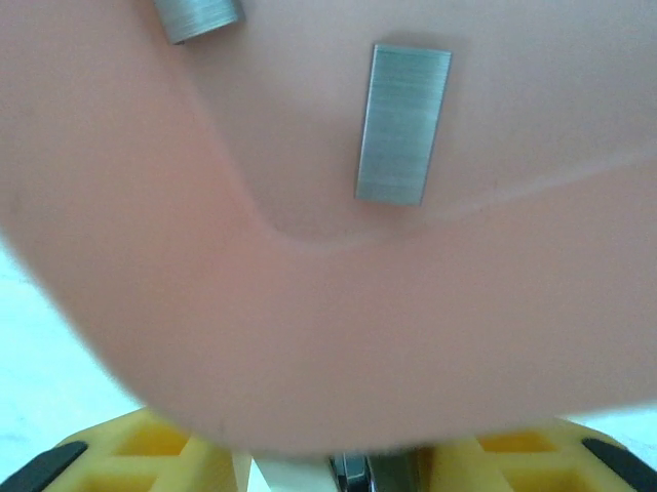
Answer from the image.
<question>Work out how far the point at (614, 51) is from the camera's viewpoint.</question>
<answer>about 6.4 centimeters</answer>
<question>i need the depth for the point at (472, 165)</question>
<answer>about 7.4 centimeters</answer>
<question>Estimate how far the point at (199, 176) lies from the point at (342, 181) in the physical scene.</question>
<answer>about 2.7 centimeters</answer>
<question>From this vantage point, how far off is the point at (362, 254)?</question>
<answer>about 8.1 centimeters</answer>
